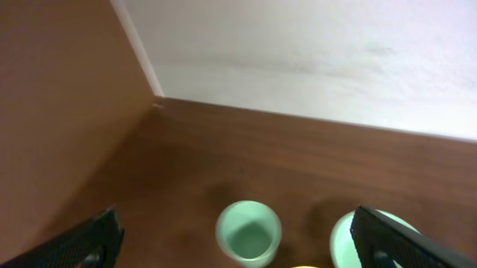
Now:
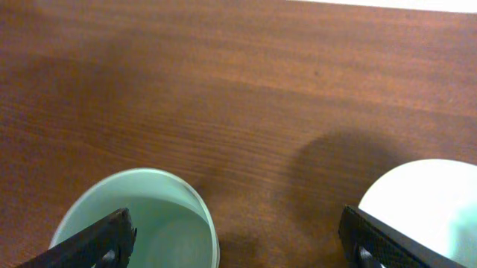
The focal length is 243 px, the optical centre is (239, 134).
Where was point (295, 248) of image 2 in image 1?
[310, 252]
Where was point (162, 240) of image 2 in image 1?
[243, 243]
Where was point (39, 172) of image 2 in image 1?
[177, 205]
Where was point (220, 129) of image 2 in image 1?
[272, 190]
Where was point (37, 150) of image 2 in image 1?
[175, 194]
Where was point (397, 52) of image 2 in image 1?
[372, 154]
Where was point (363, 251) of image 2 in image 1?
on the gripper
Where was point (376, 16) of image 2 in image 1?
[361, 132]
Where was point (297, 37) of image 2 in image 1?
[315, 142]
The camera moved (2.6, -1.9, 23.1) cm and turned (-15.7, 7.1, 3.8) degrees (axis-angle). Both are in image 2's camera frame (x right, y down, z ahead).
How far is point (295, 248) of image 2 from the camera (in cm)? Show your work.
Match in image 1: (310, 252)
Lens distortion: small
With the camera's turn undone = (310, 252) rotated by (15.7, -7.1, -3.8) degrees = (278, 172)
Disparity in y = 172 - 248 = -76 px
Pixels from centre = 172 - 134 = 38 px
Depth = (focal length · move down - pixels from centre · move ahead) / disparity = (243 · (-1.9) - 38 · 23.1) / (-76) = (-461.7 - 877.8) / (-76) = -1339.5 / (-76) = 17.6 cm
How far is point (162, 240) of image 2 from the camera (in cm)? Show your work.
Match in image 1: (243, 243)
Lens distortion: small
With the camera's turn undone = (243, 243) rotated by (15.7, -7.1, -3.8) degrees = (218, 171)
Disparity in y = 171 - 240 = -69 px
Pixels from centre = 171 - 134 = 37 px
Depth = (focal length · move down - pixels from centre · move ahead) / disparity = (243 · (-1.9) - 37 · 23.1) / (-69) = (-461.7 - 854.7) / (-69) = -1316.4 / (-69) = 19.1 cm
